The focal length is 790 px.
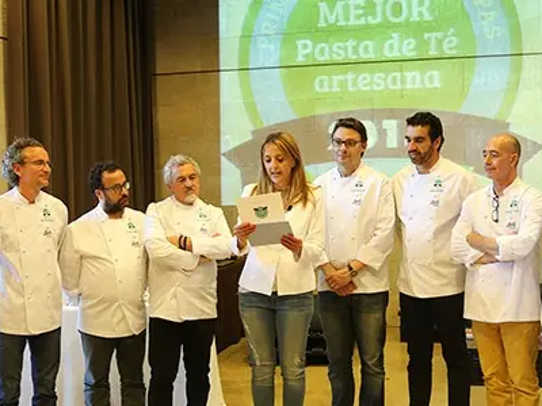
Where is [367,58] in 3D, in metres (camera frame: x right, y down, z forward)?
(0.81, -1.21, 6.63)

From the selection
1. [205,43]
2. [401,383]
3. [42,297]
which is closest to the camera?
[42,297]

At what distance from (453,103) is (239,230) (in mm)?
3804

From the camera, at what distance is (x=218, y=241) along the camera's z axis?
3.38 metres

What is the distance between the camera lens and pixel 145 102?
7.00 meters

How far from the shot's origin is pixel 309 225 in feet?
11.0

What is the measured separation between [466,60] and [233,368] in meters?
3.13

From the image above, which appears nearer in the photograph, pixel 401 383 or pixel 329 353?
pixel 329 353

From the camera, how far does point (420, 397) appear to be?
3.55 m

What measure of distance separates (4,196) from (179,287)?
0.85 m

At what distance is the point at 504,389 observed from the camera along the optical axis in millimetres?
3398

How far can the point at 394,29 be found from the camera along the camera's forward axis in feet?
21.5

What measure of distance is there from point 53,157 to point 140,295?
96.4 inches

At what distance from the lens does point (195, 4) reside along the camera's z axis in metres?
6.99

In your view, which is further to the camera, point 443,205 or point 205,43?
point 205,43

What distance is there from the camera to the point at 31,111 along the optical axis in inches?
213

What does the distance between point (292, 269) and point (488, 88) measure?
3787 mm

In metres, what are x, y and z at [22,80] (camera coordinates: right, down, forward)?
(-1.65, -0.81, 5.19)

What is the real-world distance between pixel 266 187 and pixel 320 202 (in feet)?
0.80

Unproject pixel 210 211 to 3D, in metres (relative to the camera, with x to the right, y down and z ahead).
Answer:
(-0.27, 0.04, 3.54)

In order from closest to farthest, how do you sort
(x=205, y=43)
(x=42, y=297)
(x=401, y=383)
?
(x=42, y=297) → (x=401, y=383) → (x=205, y=43)

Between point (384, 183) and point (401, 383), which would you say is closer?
point (384, 183)

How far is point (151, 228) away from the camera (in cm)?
344
